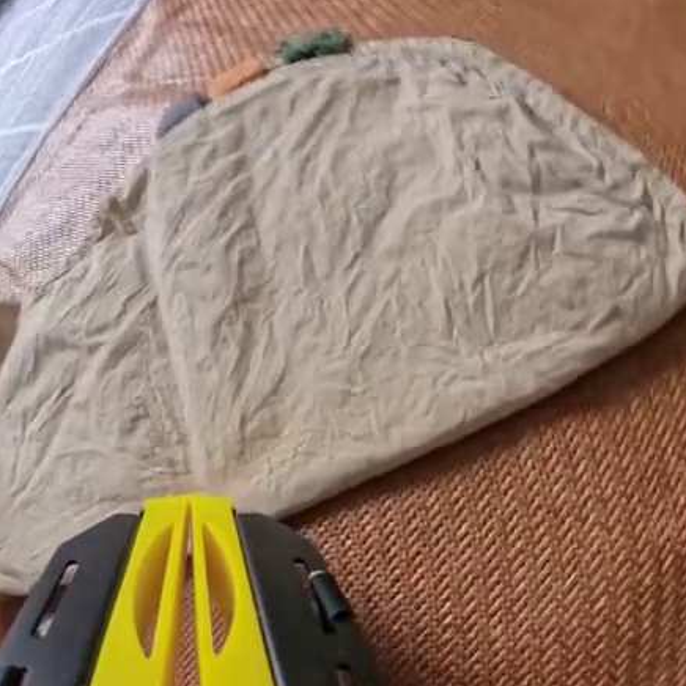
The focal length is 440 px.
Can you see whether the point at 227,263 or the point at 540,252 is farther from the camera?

point at 227,263

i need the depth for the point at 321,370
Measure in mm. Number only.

242

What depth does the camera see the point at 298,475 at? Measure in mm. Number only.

223

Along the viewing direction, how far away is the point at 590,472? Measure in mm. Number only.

189

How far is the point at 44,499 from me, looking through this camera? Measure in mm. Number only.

277

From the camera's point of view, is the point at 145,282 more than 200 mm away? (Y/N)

Y.

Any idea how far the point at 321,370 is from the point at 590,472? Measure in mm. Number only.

142

